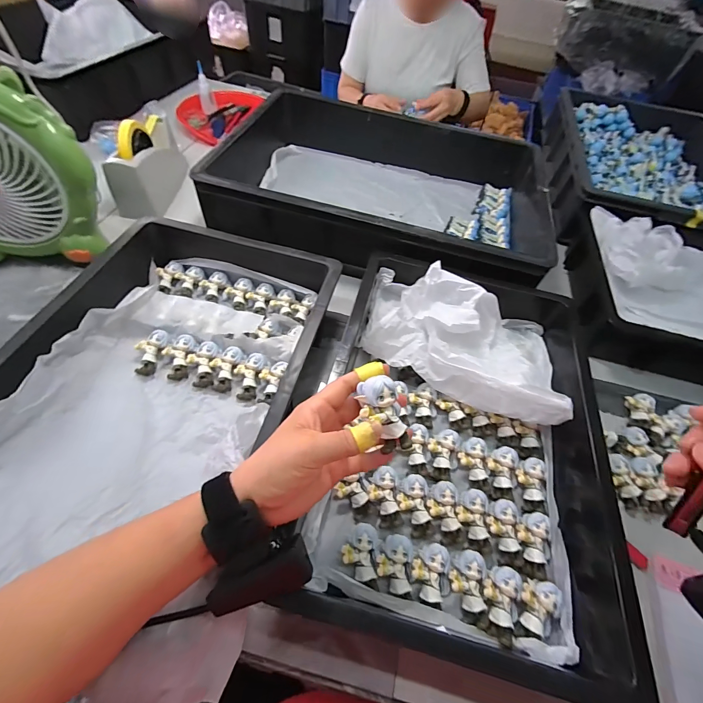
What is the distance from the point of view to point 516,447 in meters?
0.432

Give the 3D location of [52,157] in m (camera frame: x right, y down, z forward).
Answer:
(-0.372, -0.242, 0.415)

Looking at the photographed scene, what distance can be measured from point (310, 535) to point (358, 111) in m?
0.795

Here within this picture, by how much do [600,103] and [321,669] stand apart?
128.7 cm

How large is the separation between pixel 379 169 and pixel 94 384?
2.322 ft

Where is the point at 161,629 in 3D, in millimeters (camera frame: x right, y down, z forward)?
(-135, 198, 238)

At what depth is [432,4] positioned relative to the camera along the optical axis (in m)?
0.859

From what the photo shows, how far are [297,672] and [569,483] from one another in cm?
34.9

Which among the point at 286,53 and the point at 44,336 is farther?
the point at 286,53

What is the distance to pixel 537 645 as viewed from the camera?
301mm

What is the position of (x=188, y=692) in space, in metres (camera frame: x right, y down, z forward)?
(-0.115, 0.240, 0.235)

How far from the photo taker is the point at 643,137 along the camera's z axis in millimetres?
865

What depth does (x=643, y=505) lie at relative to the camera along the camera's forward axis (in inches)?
15.47

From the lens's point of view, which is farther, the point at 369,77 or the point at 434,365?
the point at 369,77

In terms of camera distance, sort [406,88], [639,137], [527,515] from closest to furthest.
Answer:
[527,515] < [639,137] < [406,88]

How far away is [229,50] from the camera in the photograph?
2.082m

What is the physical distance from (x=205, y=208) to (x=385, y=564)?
582mm

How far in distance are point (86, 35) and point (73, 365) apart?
1.049 meters

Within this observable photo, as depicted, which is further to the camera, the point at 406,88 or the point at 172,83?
the point at 406,88

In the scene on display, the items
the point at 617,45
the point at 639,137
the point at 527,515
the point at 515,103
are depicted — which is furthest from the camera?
the point at 515,103

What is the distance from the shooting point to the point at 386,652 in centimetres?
31.3

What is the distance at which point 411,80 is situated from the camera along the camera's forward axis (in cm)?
99.7

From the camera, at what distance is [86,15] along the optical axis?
0.871 metres
